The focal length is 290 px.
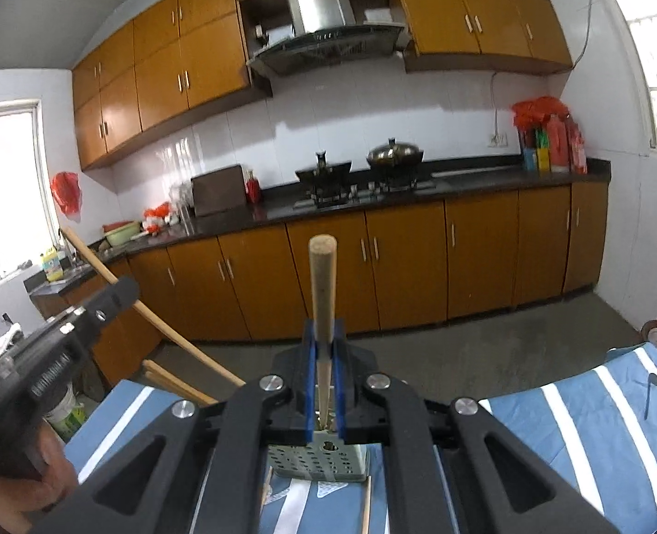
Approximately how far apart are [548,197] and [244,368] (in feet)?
6.32

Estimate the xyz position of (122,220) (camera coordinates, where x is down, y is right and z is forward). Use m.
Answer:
(-0.420, -1.909, 2.104)

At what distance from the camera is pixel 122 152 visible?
165.0 cm

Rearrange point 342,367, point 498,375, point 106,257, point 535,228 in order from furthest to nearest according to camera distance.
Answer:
point 106,257 > point 535,228 > point 498,375 > point 342,367

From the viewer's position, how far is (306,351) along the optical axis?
9.6 cm

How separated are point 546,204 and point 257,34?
6.584 ft

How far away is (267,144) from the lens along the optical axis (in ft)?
5.76

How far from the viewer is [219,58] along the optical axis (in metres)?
1.21

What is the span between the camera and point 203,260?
148.3 cm

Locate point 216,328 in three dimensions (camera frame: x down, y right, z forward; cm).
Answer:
(39.3, -70.9, 167.7)

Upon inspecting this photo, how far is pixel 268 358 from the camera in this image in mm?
1576

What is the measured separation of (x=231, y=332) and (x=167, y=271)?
21.76 inches

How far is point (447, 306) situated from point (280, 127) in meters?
1.51

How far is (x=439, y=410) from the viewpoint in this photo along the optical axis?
0.07m

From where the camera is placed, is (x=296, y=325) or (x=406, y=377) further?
(x=296, y=325)

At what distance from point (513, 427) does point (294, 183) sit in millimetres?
1798

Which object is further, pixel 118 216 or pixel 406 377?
pixel 118 216

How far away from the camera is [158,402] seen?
0.47m

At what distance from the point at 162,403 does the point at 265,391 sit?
22.71 inches

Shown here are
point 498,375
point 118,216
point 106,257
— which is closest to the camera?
point 498,375

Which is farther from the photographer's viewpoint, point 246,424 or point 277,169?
point 277,169

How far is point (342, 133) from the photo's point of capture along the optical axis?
66.23 inches

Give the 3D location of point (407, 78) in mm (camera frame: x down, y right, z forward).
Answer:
(-1203, 515, 1487)
